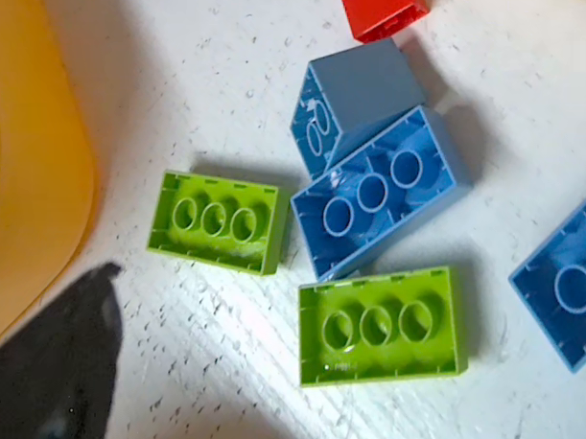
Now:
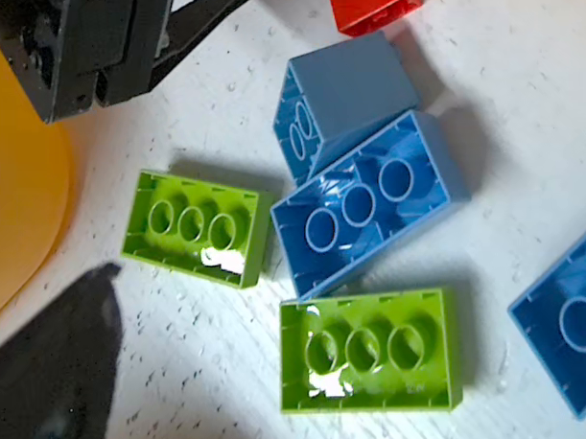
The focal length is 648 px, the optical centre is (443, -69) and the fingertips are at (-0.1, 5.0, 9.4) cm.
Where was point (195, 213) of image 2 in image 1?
[217, 209]
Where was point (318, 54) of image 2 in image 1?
[335, 57]
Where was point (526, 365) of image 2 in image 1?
[524, 335]
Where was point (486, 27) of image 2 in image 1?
[486, 33]
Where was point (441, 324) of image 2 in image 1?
[448, 299]
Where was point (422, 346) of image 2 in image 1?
[430, 320]
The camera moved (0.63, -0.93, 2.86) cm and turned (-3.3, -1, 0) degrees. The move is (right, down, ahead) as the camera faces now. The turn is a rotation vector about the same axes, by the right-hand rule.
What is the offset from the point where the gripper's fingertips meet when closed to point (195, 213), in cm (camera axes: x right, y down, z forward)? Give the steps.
In image 1: (217, 209)
Lens distortion: small
With the camera's turn undone = (217, 209) rotated by (3.3, 1, 0) degrees = (235, 164)
Shift in y = 164 − 213 = -49 px
Pixels from centre = 164 − (-69) = 233 px
Depth = (focal length × move down − pixels from centre × move ahead) / shift = (648 × (-0.93) − 233 × 2.86) / (-49) = (-602.64 − 666.38) / (-49) = -1269.02 / (-49) = 25.9 cm
Right of the camera ≈ -9.9 cm
Down from the camera ≈ 10.6 cm
Offset = (right, down, depth) − fingertips = (-9.9, 10.6, 25.9) − (-0.1, 5.0, 9.4) = (-9.8, 5.6, 16.5) cm
If I closed now, would that point be between the fingertips? no
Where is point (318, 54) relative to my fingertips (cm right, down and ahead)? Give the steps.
In image 1: (335, 57)
Lens distortion: small
With the camera's turn undone = (335, 57) rotated by (3.3, 1, 0) degrees = (348, 18)
Shift in y = 18 − 54 = -36 px
Pixels from centre = 18 − (-69) = 87 px
Depth = (focal length × move down − pixels from centre × move ahead) / shift = (648 × (-0.93) − 87 × 2.86) / (-36) = (-602.64 − 248.82) / (-36) = -851.46 / (-36) = 23.7 cm
Right of the camera ≈ -4.6 cm
Down from the camera ≈ 4.2 cm
Offset = (right, down, depth) − fingertips = (-4.6, 4.2, 23.7) − (-0.1, 5.0, 9.4) = (-4.5, -0.8, 14.3) cm
If I closed now, would that point be between the fingertips? no
